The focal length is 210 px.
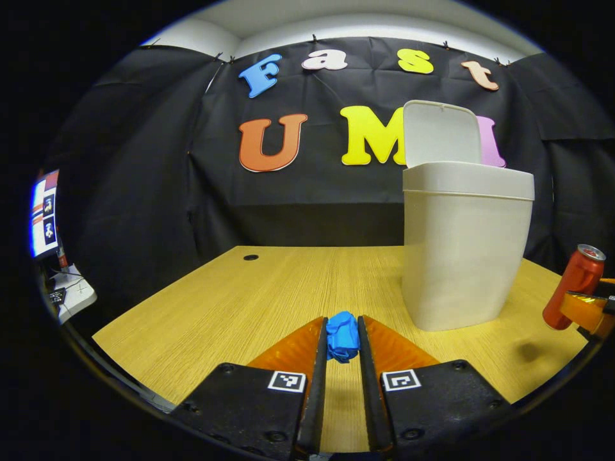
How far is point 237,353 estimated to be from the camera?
0.226 metres

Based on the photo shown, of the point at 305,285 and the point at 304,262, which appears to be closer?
the point at 305,285

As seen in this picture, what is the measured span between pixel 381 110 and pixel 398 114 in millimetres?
67

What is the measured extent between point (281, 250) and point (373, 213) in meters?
0.340

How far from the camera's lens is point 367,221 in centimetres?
65.6

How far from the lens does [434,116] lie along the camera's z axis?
0.951 ft

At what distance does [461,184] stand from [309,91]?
0.781 meters

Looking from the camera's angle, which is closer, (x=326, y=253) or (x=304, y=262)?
(x=304, y=262)

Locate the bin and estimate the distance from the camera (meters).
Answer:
(465, 246), 0.185 meters

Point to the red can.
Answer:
(574, 285)

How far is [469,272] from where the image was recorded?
19.0 centimetres

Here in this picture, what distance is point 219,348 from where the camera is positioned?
0.758 ft

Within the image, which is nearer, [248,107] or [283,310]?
[283,310]

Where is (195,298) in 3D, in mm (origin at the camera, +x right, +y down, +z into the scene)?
(-246, 158, 369)

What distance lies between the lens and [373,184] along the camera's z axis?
65.4 centimetres

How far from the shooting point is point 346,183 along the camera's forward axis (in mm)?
672

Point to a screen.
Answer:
(45, 211)

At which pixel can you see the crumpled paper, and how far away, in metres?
(342,335), 0.111 metres

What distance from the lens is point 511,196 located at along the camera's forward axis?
0.150 m

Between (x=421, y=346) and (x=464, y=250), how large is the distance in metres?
0.162

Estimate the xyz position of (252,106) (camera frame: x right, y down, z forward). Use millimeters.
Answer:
(-263, -588, 699)

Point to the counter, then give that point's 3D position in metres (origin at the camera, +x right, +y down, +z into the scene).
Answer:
[245, 301], at (-0.129, 0.155, 0.372)
